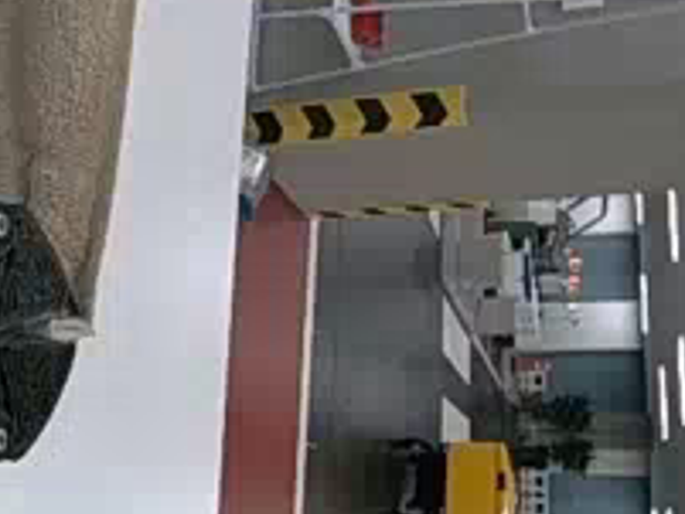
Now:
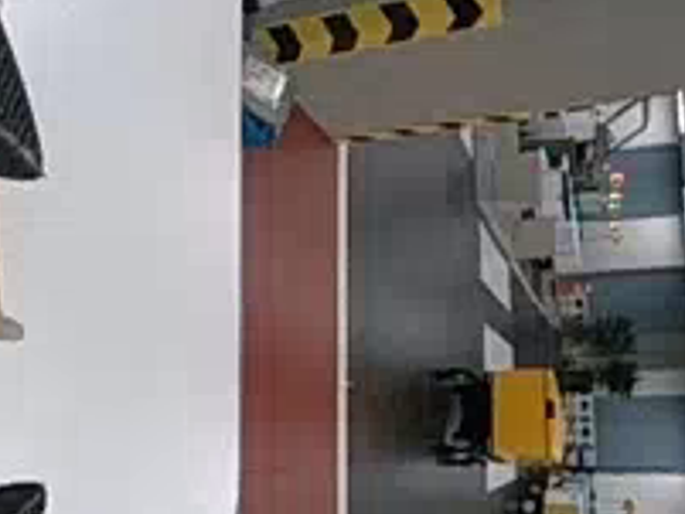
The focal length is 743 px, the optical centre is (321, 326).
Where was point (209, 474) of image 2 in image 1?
[197, 501]
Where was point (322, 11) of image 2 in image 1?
[302, 101]
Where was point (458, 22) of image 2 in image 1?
[425, 120]
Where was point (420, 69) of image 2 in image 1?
[390, 157]
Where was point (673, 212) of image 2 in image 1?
[629, 297]
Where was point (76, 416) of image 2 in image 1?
[112, 447]
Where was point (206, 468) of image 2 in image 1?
[195, 495]
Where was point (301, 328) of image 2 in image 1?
[266, 391]
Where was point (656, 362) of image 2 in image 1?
[609, 441]
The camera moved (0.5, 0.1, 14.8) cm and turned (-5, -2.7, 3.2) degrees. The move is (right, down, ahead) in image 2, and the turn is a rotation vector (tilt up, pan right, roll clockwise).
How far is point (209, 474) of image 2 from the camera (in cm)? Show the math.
In image 1: (197, 501)
Lens distortion: small
With the camera's turn undone = (197, 501) rotated by (5, 2.7, -3.2) degrees = (242, 438)
Shift in y = 438 − 474 = -36 px
Pixels from centre = 438 − 326 = 112 px
Depth = (focal length × move down − pixels from centre × move ahead) / shift = (743 × 0.1 − 112 × 14.8) / (-36) = (74.3 − 1657.6) / (-36) = -1583.3 / (-36) = 44.0 cm
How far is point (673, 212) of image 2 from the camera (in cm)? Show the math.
In image 1: (629, 297)
Lens distortion: small
With the camera's turn undone = (629, 297) rotated by (5, 2.7, -3.2) degrees = (670, 212)
Shift in x = 670 − 673 = -3 px, too small to triangulate
Estimated depth ≈ 1292.7 cm
